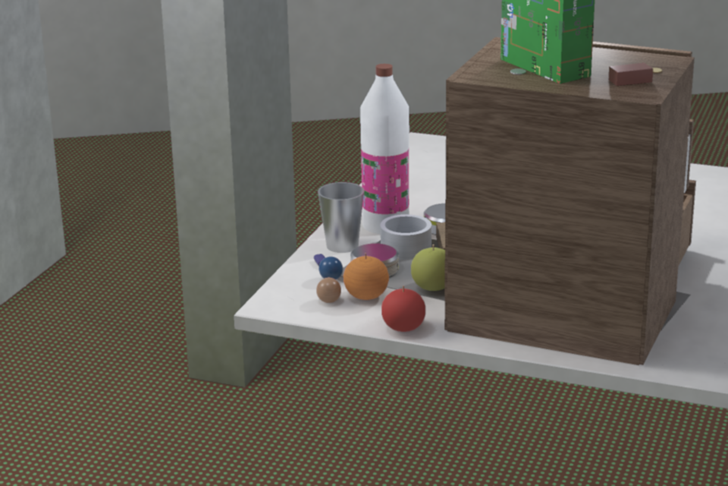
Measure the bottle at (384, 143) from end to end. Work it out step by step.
Actual size ≈ 28.5 cm
Endpoints: (383, 64), (386, 217)
Size in the image = √((386 - 383)² + (217 - 64)²) = 153 px
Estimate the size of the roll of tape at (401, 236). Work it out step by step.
Actual size ≈ 9.0 cm
Endpoints: (381, 236), (431, 236)
Size in the image = 431 - 381 = 50 px
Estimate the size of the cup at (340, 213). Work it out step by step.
Actual size ≈ 12.9 cm
Endpoints: (340, 182), (340, 252)
Size in the image = 252 - 182 = 70 px
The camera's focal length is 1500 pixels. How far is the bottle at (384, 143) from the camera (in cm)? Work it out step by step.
Distance from the camera = focal length · actual size / size in the image = 1500 · 28.5 / 153 = 279.4 cm
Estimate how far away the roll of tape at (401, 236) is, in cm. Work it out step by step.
Distance from the camera = focal length · actual size / size in the image = 1500 · 9.0 / 50 = 270.0 cm
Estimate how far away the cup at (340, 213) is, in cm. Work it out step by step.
Distance from the camera = focal length · actual size / size in the image = 1500 · 12.9 / 70 = 276.4 cm
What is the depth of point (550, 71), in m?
2.251
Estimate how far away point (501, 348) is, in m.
2.380
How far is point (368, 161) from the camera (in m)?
2.742
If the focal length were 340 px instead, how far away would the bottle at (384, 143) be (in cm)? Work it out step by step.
Distance from the camera = focal length · actual size / size in the image = 340 · 28.5 / 153 = 63.3 cm
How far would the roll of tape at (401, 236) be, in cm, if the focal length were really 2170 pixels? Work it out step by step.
Distance from the camera = focal length · actual size / size in the image = 2170 · 9.0 / 50 = 390.6 cm
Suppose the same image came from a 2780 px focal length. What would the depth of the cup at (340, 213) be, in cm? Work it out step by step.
Distance from the camera = focal length · actual size / size in the image = 2780 · 12.9 / 70 = 512.3 cm
